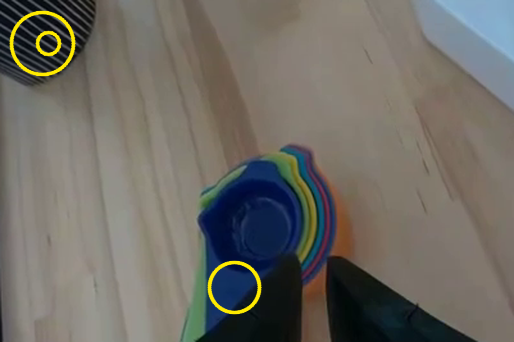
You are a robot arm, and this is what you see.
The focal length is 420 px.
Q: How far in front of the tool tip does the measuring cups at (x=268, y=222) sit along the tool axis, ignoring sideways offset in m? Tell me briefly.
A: 0.108 meters in the pointing direction.
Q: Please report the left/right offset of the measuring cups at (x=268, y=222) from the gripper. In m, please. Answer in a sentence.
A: My estimate is 0.019 meters left.
